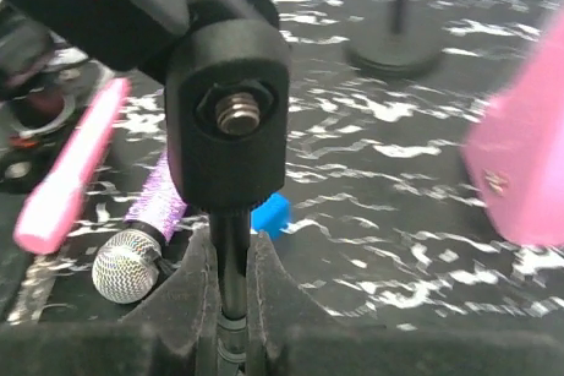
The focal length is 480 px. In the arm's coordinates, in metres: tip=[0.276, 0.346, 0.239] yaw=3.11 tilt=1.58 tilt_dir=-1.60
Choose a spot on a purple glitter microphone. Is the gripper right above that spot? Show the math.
Purple glitter microphone: pixel (126, 261)
Spot straight below the gripper: (235, 241)
Gap right in the picture: about -0.106 m
Gap up in the picture: about 0.103 m, ignoring height (the point only appears below the landing spot because of the viewpoint)
Picture right, in the arm's axes = (cos(yaw), sin(yaw)) = (cos(3.11), sin(3.11)) = (-1.000, 0.032)
Picture up, in the arm's axes = (-sin(yaw), cos(yaw)) = (-0.032, -1.000)
Move = gap right * picture right + gap up * picture up = -0.106 * (-1.000, 0.032) + 0.103 * (-0.032, -1.000) = (0.103, -0.106) m
Target = tip + move = (0.276, 0.346) + (0.103, -0.106) = (0.379, 0.240) m
Length of the move = sqrt(0.103^2 + (-0.106)^2) = 0.148 m
Lined up (within 0.02 m)? 0.148 >= 0.02, so no
